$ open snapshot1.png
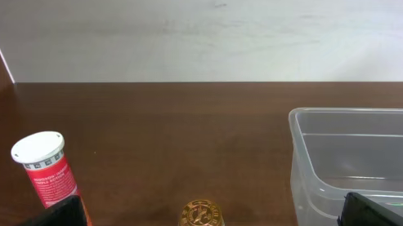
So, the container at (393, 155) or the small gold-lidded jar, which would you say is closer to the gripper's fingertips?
small gold-lidded jar
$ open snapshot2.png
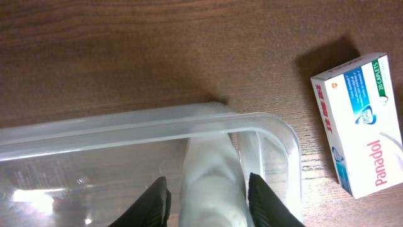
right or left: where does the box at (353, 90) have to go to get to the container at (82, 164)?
left
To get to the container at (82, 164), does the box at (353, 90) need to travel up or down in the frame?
down
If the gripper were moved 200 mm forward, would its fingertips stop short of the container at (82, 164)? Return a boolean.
False
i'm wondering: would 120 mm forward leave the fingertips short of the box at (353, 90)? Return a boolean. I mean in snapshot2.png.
False
